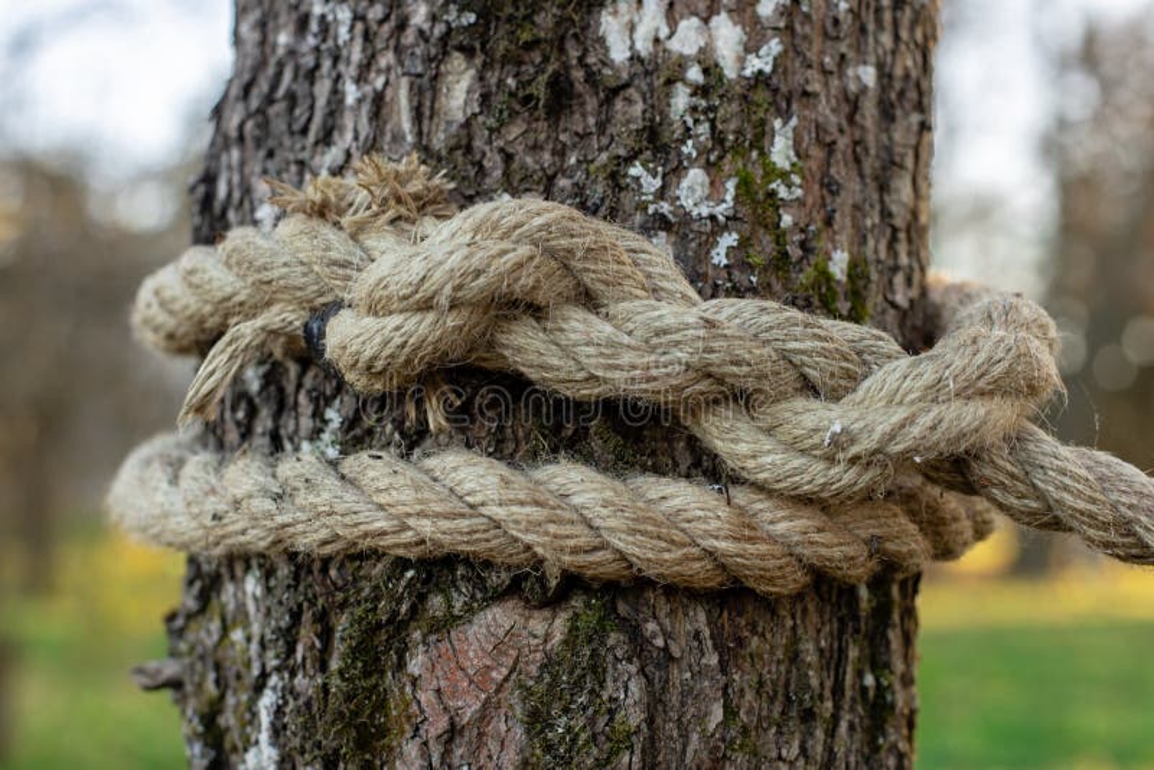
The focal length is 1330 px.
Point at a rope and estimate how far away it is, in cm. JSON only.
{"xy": [528, 515], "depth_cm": 46.7}
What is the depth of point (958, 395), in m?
0.465
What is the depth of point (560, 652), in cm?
47.1
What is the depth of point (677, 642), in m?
0.476
